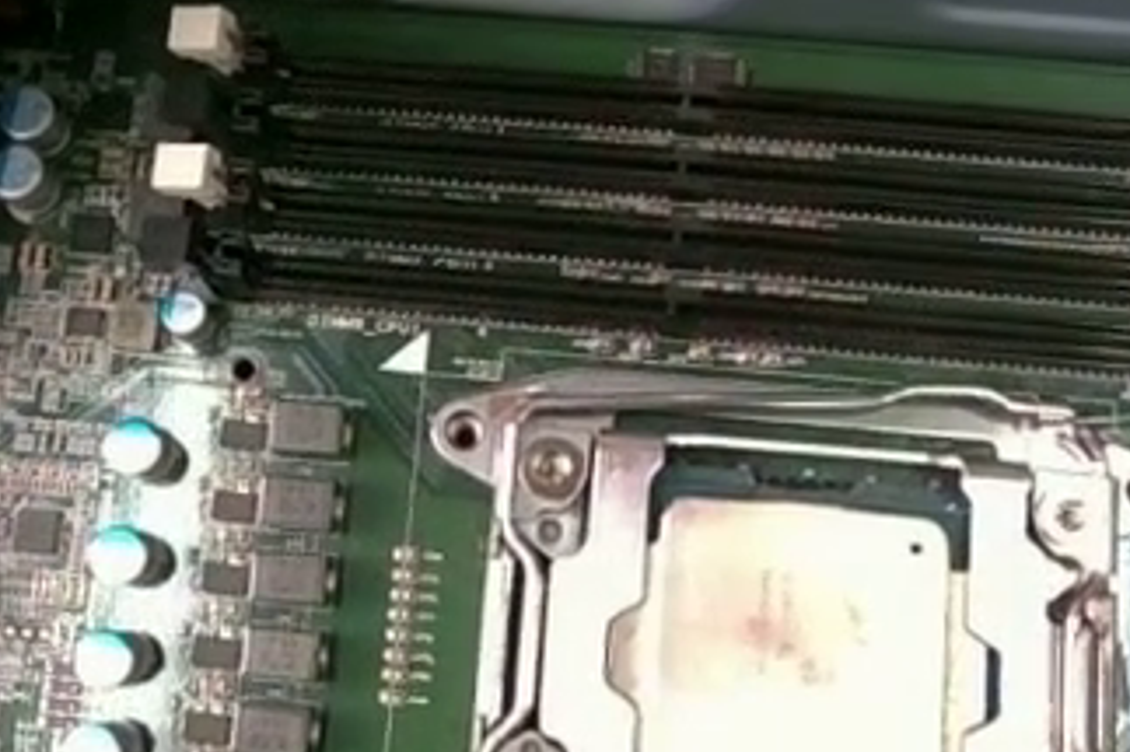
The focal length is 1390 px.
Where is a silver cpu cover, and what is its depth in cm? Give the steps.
Location: (802, 645)
Edge pixels: (482, 655), (1114, 685)
Size in pixels = sqrt((1114 - 482)^2 + (685 - 655)^2) = 633 px
Real size ≈ 8.3 cm
Depth = focal length * real size / size in pixels = 1390 * 8.3 / 633 = 18.2 cm
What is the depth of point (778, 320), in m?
0.194
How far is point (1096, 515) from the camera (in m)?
0.184
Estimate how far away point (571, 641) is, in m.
0.183
